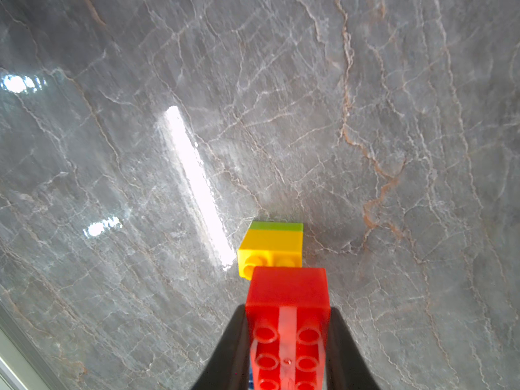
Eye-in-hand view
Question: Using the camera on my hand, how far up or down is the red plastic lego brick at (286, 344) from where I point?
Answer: down by 0.002 meters

